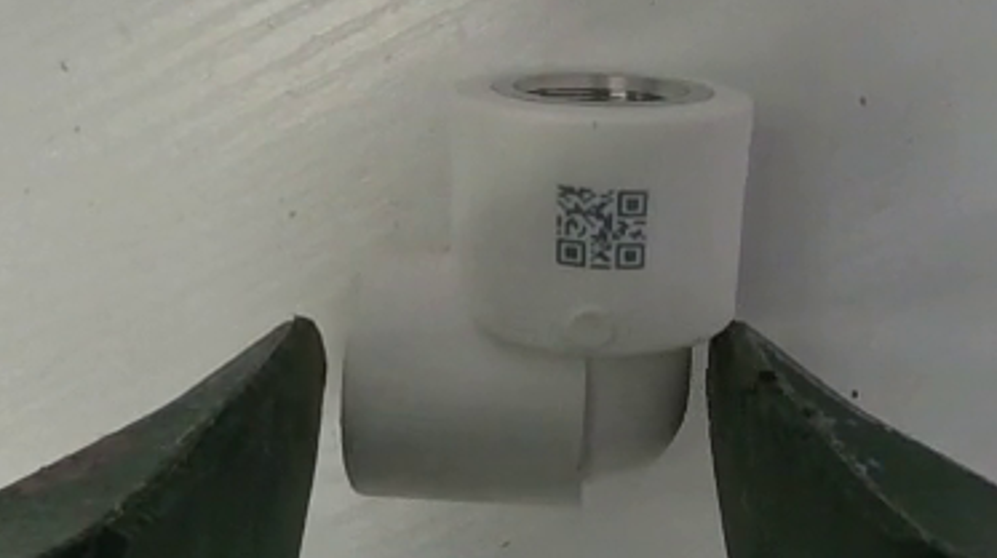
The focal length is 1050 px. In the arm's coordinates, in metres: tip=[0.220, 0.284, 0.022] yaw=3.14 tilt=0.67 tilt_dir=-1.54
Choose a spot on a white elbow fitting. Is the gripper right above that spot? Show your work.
White elbow fitting: pixel (517, 369)
Spot straight below the gripper: (516, 348)
Error right in the image ≈ 0.001 m
Error up in the image ≈ 0.004 m
Image right, in the arm's axes = (cos(yaw), sin(yaw)) = (cos(3.14), sin(3.14)) = (-1.000, 0.002)
Image up, in the arm's axes = (-sin(yaw), cos(yaw)) = (-0.002, -1.000)
Move = error right × image right + error up × image up = 0.001 × (-1.000, 0.002) + 0.004 × (-0.002, -1.000) = (-0.001, -0.004) m
New position = tip + move = (0.220, 0.284) + (-0.001, -0.004) = (0.219, 0.280) m
Distance to move = √((-0.001)² + (-0.004)²) = 0.004 m
Lined up (within 0.02 m)? 0.004 < 0.02, so yes
